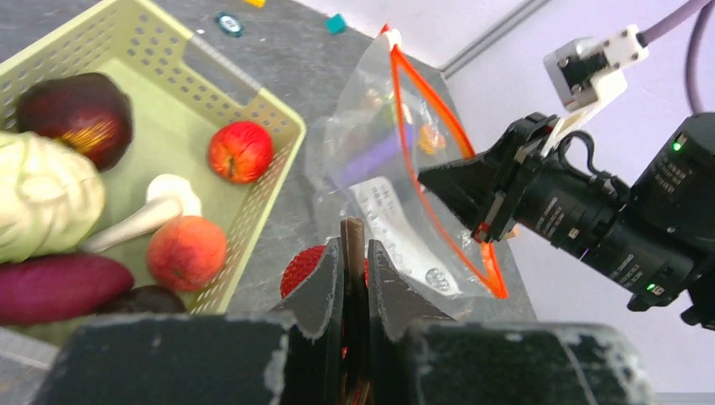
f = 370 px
Operator: Depth comparison between the surface at (675, 121) and the surface at (228, 106): which is farther?
[A] the surface at (675, 121)
[B] the surface at (228, 106)
Robot: A
Operator: the camera and the surface at (418, 242) less than 200 millimeters apart?
[A] Yes
[B] No
Robot: B
Operator: For this image, determine the depth of the surface at (246, 148).
[A] 809 millimeters
[B] 1766 millimeters
[C] 170 millimeters
[D] 370 millimeters
Robot: D
Operator: Can you tell if the surface at (325, 223) is closer to the camera than the surface at (492, 19)?
[A] Yes
[B] No
Robot: A
Operator: So how far away from us is the surface at (478, 278) in this picture?
[A] 1101 millimeters
[B] 328 millimeters
[C] 491 millimeters
[D] 735 millimeters
Robot: B
